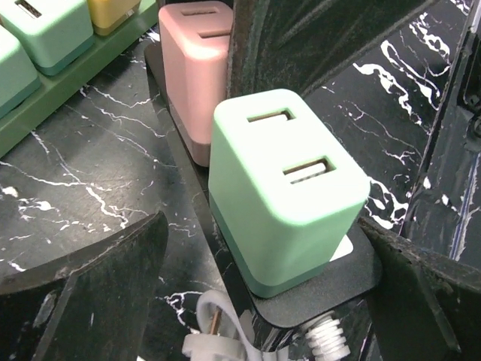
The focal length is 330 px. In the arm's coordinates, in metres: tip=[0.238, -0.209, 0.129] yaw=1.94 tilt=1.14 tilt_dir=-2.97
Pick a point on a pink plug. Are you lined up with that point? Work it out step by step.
Pink plug: at (196, 22)
Going straight down, the gripper lands at: (200, 236)
Gap right in the image ~ -0.042 m
Gap up in the image ~ 0.056 m
Image right, in the arm's axes = (cos(yaw), sin(yaw)) = (cos(1.94), sin(1.94)) = (-0.361, 0.933)
Image up, in the arm's axes = (-sin(yaw), cos(yaw)) = (-0.933, -0.361)
Move = gap right * image right + gap up * image up = -0.042 * (-0.361, 0.933) + 0.056 * (-0.933, -0.361) = (-0.037, -0.059) m
Target = tip + move = (0.238, -0.209) + (-0.037, -0.059) = (0.201, -0.268) m
Distance to move = sqrt((-0.037)**2 + (-0.059)**2) = 0.070 m
Lined up (within 0.02 m)? 0.070 >= 0.02, so no
